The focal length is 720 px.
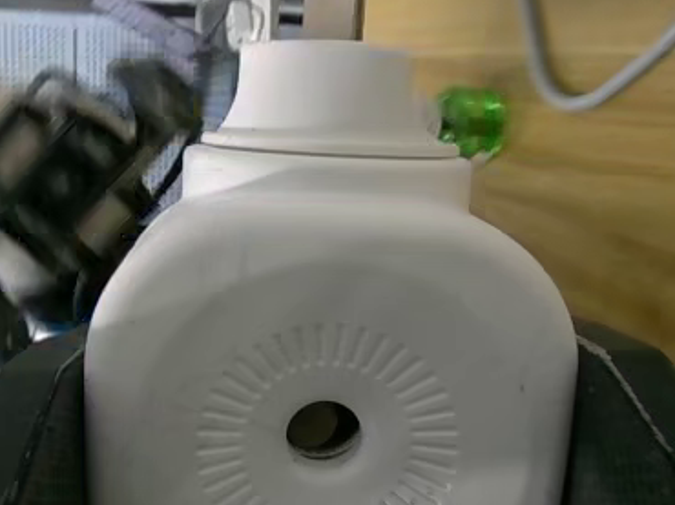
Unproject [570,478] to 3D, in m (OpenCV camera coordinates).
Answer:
(0.028, 0.027, 0.088)

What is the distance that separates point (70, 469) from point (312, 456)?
28 millimetres

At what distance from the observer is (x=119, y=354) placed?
76mm

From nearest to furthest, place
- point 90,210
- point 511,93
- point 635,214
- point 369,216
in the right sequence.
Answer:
point 369,216
point 90,210
point 635,214
point 511,93

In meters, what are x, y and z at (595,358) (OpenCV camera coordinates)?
(0.029, 0.012, 0.083)

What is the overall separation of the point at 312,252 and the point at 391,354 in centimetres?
1.5

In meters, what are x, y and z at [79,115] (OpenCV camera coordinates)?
(-0.086, -0.046, 0.230)

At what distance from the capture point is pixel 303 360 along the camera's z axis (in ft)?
0.262

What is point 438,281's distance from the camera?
78mm

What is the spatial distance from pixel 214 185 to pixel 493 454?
0.045 metres

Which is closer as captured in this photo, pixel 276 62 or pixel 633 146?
pixel 276 62

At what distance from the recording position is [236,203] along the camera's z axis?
77mm

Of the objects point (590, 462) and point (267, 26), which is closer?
point (590, 462)

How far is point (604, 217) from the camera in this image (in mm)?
353

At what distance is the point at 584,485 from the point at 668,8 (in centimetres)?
28.8

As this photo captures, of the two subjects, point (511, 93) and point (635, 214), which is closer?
point (635, 214)

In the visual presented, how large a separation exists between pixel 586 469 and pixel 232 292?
0.045 m

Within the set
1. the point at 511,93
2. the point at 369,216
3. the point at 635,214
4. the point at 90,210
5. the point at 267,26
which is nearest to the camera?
the point at 369,216

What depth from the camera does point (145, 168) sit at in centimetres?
23.7

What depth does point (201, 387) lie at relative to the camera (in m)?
0.078

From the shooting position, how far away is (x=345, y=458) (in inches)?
3.33

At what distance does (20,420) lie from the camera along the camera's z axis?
68 millimetres
